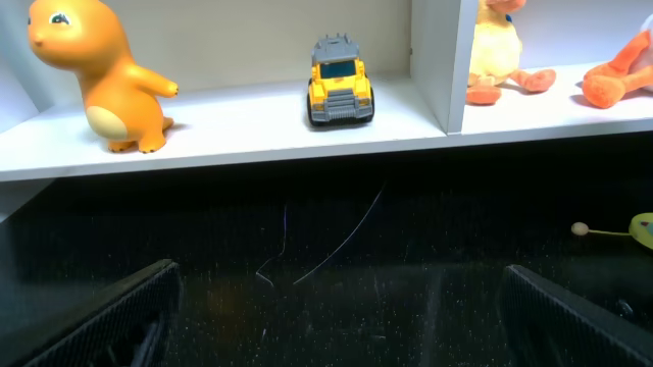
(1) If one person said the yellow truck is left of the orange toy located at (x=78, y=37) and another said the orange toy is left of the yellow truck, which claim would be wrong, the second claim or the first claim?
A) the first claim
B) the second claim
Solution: A) the first claim
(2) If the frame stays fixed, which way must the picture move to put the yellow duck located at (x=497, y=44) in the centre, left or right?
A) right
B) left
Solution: B) left
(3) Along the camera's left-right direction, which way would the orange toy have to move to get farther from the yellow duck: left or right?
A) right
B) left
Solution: B) left
